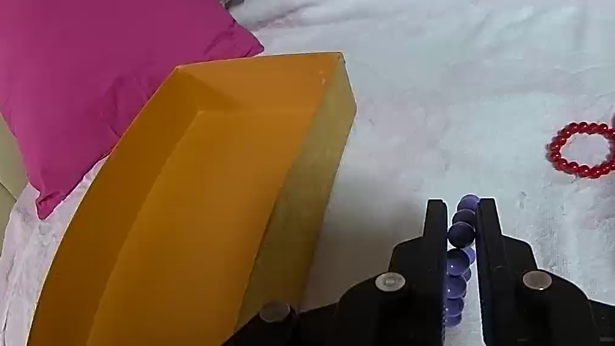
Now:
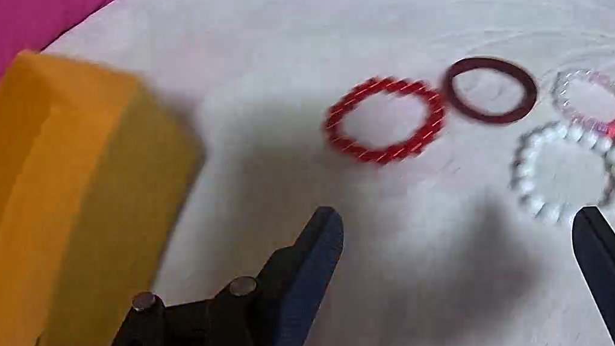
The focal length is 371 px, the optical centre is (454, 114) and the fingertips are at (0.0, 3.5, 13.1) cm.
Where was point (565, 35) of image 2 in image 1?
out of view
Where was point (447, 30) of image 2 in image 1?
[602, 89]
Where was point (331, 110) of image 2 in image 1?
[550, 145]
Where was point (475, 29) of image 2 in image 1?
out of view
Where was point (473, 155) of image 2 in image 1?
out of view
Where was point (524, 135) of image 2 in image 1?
out of view
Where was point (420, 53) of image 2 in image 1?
[593, 105]
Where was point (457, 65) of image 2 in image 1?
out of view
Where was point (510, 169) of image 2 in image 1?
out of view
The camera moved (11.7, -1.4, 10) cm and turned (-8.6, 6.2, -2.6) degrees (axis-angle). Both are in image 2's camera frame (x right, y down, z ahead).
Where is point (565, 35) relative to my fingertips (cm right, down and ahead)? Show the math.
Match in image 1: out of view, so can't triangulate
Depth ≈ 27.1 cm
Right of the camera ≈ 8.5 cm
Down from the camera ≈ -6.1 cm
From the fingertips = (right, down, depth) - fingertips = (8.5, -6.1, 27.1) - (0.0, 3.5, 13.1) = (8.5, -9.6, 14.0) cm
Would closing now pinch that exact spot? no
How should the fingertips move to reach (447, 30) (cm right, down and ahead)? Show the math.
Match in image 1: (602, 89)
Lens distortion: too large to triangulate
Depth ≈ 25.9 cm
Right of the camera = (x - centre x) * depth / focal length = (447 - 454) * 25.9 / 371 = -0.5 cm
Down from the camera = (y - centre y) * depth / focal length = (30 - 114) * 25.9 / 371 = -5.9 cm
From the fingertips = (right, down, depth) - fingertips = (-0.5, -5.9, 25.9) - (0.0, 3.5, 13.1) = (-0.5, -9.4, 12.8) cm
Would closing now pinch that exact spot? no
